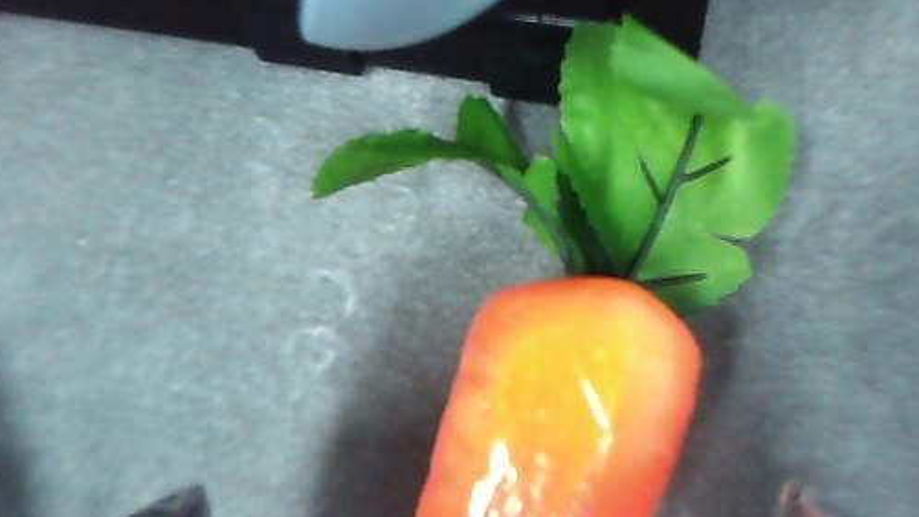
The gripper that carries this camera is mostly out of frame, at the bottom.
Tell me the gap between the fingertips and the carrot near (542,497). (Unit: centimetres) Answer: The carrot near (542,497) is 1.4 centimetres away.
